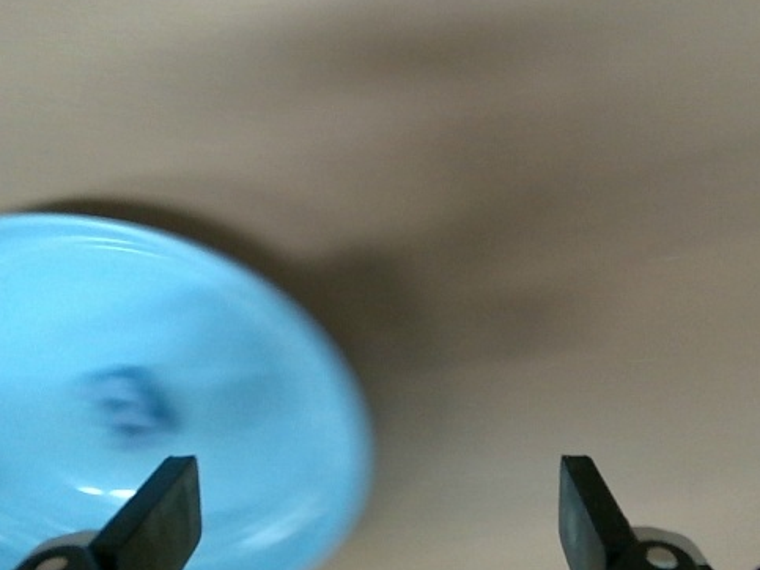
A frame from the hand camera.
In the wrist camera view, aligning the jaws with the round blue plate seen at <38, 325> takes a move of five inches left and one inch up.
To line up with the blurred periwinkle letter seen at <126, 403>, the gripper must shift left.
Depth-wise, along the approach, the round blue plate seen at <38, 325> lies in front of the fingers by three inches.
